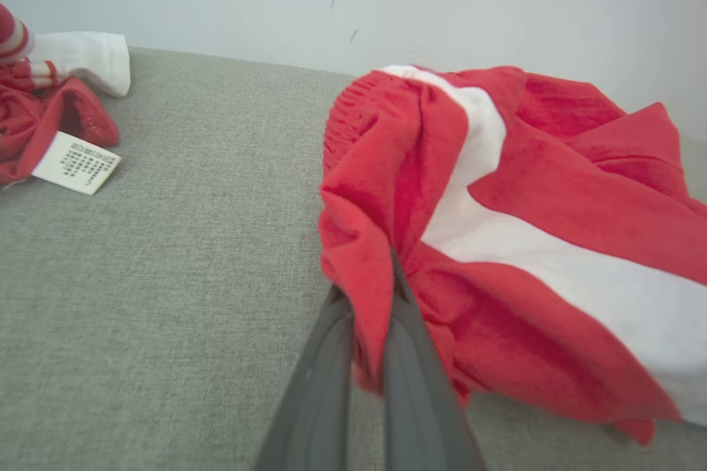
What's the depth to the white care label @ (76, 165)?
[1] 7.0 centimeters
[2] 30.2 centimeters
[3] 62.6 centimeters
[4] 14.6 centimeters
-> 4
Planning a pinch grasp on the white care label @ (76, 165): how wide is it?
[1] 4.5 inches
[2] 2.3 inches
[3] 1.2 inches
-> 3
